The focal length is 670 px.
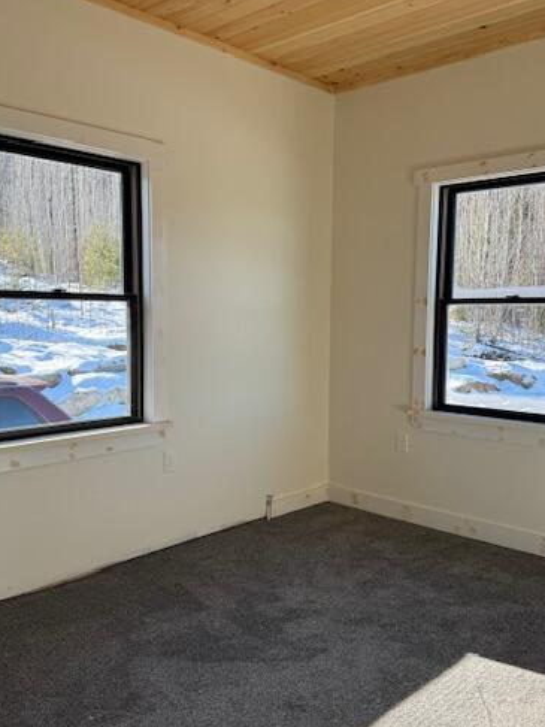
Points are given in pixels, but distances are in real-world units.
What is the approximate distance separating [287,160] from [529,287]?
1.69m

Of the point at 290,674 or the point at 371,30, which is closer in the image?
the point at 290,674

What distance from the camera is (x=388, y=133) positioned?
437cm

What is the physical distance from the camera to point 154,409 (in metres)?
3.69

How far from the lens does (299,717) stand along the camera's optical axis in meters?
2.25

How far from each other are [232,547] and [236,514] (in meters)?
0.37

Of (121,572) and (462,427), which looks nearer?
(121,572)

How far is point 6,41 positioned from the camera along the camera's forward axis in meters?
2.98

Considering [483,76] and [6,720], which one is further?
[483,76]

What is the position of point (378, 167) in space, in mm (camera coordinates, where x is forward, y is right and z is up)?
(4432, 691, 1276)

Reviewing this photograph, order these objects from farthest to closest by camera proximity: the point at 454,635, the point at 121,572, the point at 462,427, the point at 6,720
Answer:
the point at 462,427, the point at 121,572, the point at 454,635, the point at 6,720

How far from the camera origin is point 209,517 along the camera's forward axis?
13.2ft

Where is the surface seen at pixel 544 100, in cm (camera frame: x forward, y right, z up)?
(369, 147, 142)

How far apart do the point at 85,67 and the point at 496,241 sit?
243 centimetres

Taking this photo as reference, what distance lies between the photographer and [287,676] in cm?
250

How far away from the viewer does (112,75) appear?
11.1ft

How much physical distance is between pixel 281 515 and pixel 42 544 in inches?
66.1

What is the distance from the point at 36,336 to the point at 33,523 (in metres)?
0.89

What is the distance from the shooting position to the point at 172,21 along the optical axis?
3.57 meters

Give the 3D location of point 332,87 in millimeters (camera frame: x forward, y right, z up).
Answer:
(4559, 400, 1856)

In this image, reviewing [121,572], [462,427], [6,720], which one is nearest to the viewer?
[6,720]

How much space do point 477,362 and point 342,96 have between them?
2.02 metres

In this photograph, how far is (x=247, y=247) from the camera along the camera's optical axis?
4.13 m
